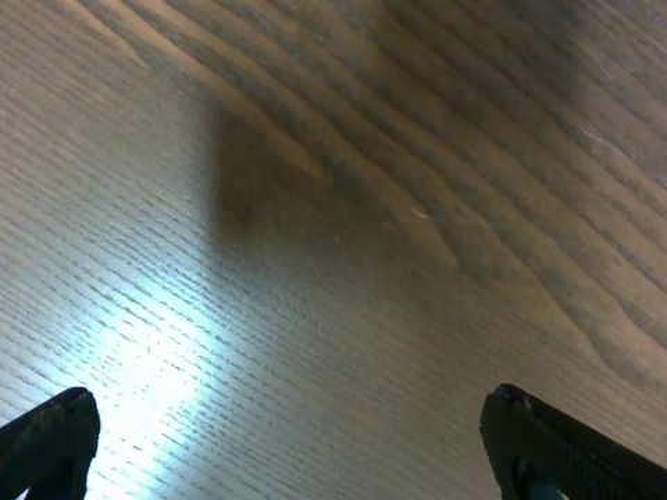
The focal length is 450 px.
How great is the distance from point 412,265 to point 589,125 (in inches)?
3.38

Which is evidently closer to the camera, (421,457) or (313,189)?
(313,189)

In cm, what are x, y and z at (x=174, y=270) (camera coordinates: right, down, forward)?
(-6.0, 0.8, 16.4)

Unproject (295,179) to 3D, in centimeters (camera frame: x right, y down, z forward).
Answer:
(-1.4, -2.6, 16.6)

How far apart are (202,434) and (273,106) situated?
129mm

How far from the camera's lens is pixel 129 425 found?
0.17 meters

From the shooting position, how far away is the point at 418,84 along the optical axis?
0.17 m

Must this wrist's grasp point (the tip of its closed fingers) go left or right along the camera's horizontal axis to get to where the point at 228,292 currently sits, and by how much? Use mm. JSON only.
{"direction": "left", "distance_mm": 30}

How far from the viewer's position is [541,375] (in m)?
0.19

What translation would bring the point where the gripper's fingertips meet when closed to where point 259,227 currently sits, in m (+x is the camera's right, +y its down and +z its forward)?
(-0.018, -0.042, 0.072)

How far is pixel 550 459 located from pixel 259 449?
0.13 meters

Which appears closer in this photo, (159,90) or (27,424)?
(27,424)

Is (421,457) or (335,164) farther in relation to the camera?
(421,457)

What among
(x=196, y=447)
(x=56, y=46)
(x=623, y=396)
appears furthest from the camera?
(x=623, y=396)

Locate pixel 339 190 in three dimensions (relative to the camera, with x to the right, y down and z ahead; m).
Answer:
(0.002, -0.022, 0.169)

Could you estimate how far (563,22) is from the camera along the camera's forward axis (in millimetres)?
172

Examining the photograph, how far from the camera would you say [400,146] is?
17.0 cm

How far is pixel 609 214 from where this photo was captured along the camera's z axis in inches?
7.36

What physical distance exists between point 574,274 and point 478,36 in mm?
99

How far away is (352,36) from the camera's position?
161mm

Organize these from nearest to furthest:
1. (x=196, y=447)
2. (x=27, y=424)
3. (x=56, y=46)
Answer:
(x=27, y=424), (x=56, y=46), (x=196, y=447)

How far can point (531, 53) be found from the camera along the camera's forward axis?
17.2 centimetres

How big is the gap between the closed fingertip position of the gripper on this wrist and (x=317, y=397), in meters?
0.09

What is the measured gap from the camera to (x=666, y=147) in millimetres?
186

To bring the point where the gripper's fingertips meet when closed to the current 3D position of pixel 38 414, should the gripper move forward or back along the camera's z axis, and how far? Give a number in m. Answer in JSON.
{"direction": "back", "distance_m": 0.022}

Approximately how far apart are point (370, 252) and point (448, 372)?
0.197ft

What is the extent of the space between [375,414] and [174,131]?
135 millimetres
